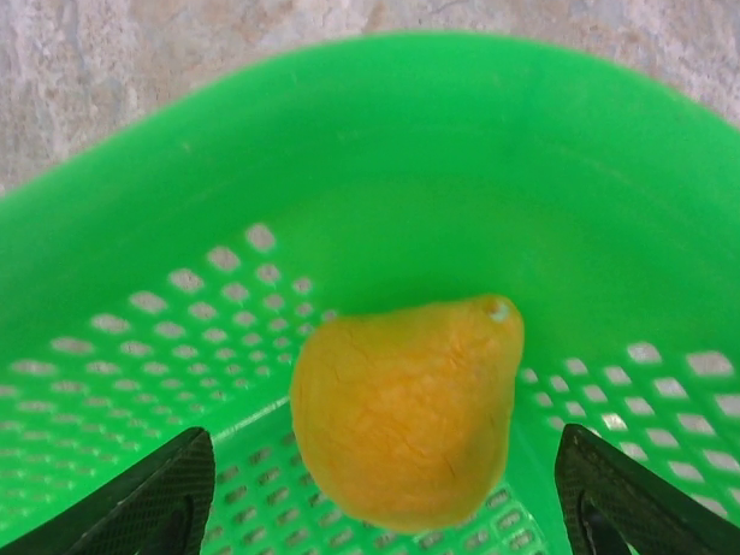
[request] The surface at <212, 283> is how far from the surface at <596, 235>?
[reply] approximately 6.4 cm
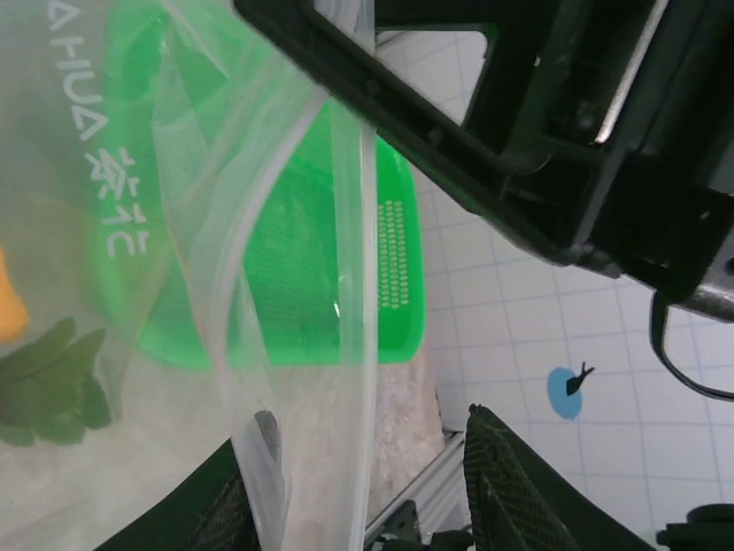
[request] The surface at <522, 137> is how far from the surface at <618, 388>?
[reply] approximately 71.0 cm
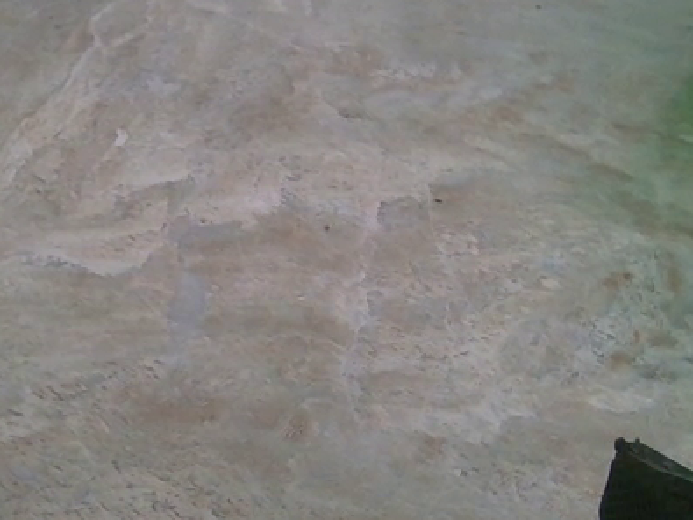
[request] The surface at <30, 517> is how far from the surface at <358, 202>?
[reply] approximately 14.5 cm
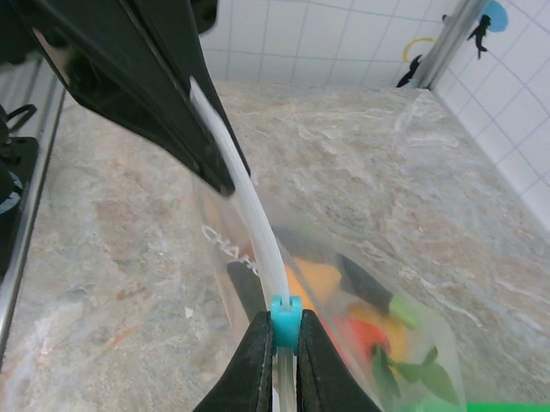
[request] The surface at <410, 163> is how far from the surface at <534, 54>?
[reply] approximately 27.6 cm
